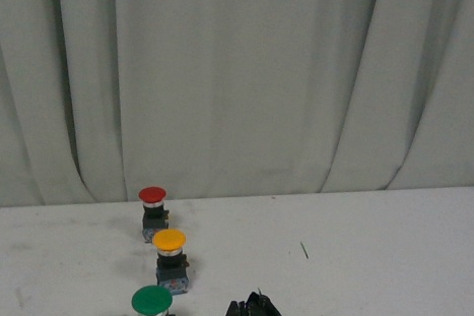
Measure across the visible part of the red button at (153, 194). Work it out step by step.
Actual size ≈ 3.6 cm
Endpoints: (139, 194), (165, 194)
Size in pixels = 165 - 139 = 26 px
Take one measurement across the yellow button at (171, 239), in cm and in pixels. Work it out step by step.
Actual size ≈ 3.6 cm
Endpoints: (153, 239), (185, 239)
Size in pixels = 185 - 153 = 32 px
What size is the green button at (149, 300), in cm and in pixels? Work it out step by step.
Actual size ≈ 3.6 cm
Endpoints: (132, 300), (172, 300)
Size in pixels = 172 - 132 = 40 px
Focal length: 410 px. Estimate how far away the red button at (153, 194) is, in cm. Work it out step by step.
Distance = focal length · actual size / size in pixels = 410 · 3.6 / 26 = 56.8 cm
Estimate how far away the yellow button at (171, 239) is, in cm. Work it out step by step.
Distance = focal length · actual size / size in pixels = 410 · 3.6 / 32 = 46.1 cm
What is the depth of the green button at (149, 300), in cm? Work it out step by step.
Distance = focal length · actual size / size in pixels = 410 · 3.6 / 40 = 36.9 cm
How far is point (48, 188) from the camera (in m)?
0.663
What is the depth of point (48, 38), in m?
0.520
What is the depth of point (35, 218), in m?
0.651
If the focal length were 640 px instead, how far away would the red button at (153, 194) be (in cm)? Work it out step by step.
Distance = focal length · actual size / size in pixels = 640 · 3.6 / 26 = 88.6 cm
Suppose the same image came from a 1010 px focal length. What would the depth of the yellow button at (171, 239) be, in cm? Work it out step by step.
Distance = focal length · actual size / size in pixels = 1010 · 3.6 / 32 = 113.6 cm
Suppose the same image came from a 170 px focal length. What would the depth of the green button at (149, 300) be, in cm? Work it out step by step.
Distance = focal length · actual size / size in pixels = 170 · 3.6 / 40 = 15.3 cm
